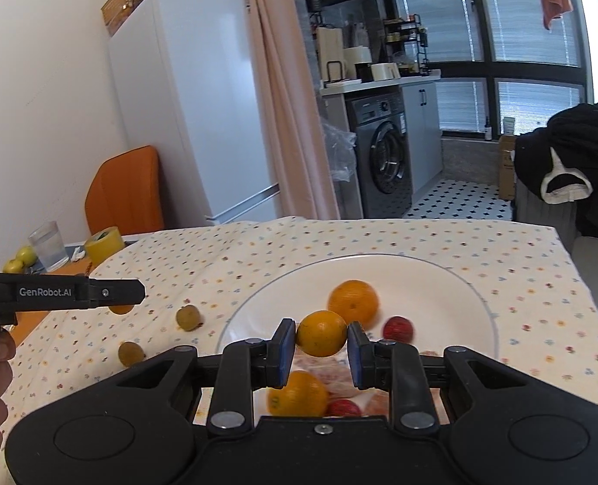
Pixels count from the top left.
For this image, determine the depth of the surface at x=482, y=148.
It's about 2.15 m away.
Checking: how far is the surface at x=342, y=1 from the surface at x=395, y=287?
Approximately 2.35 m.
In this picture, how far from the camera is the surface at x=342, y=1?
About 1.82 m from the camera.
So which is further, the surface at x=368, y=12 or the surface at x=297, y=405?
The more distant is the surface at x=368, y=12.
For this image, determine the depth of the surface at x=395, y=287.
The depth is 0.28 m.
